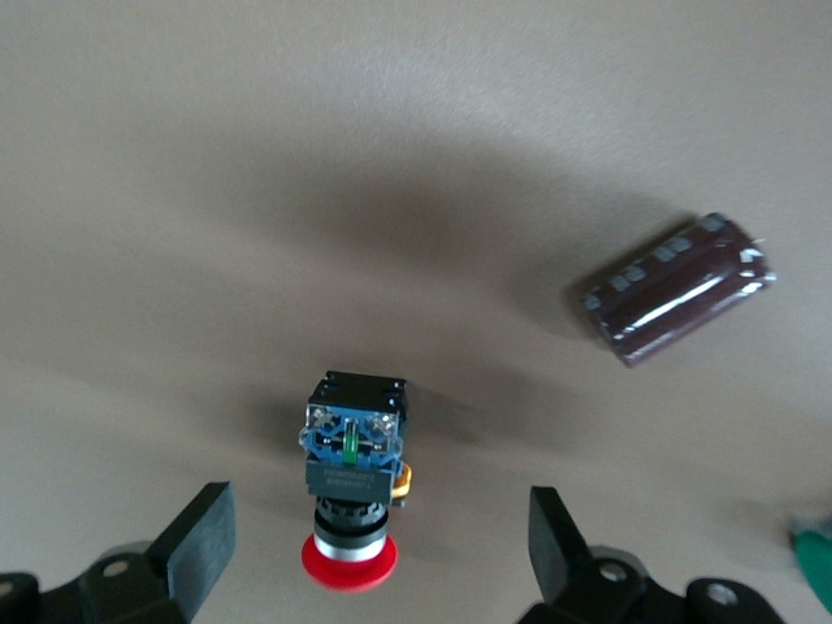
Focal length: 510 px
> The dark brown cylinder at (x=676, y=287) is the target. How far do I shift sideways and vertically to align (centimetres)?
9.2 cm right; 6.8 cm up
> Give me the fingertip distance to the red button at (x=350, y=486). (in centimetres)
2.4 cm
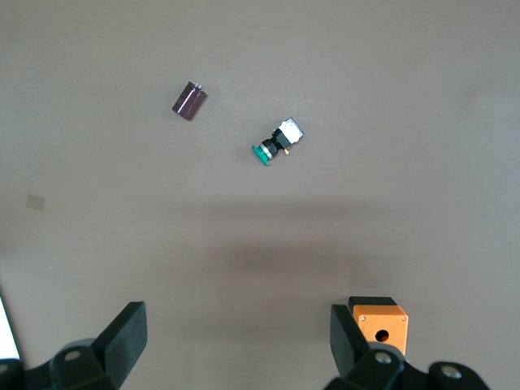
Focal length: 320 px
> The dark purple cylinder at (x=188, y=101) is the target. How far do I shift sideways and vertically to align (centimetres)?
9.8 cm left; 16.7 cm up
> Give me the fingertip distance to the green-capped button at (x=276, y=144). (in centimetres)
35.7 cm
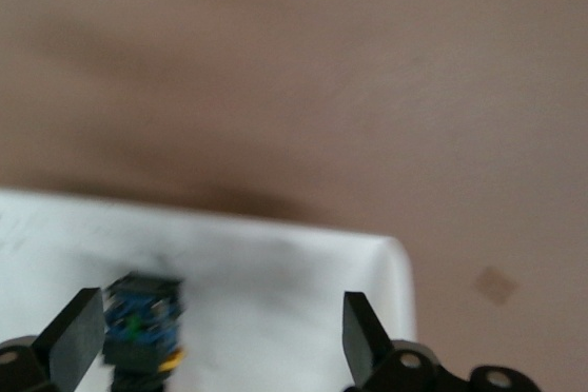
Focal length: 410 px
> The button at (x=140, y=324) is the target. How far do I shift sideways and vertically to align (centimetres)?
4.8 cm left; 3.7 cm down
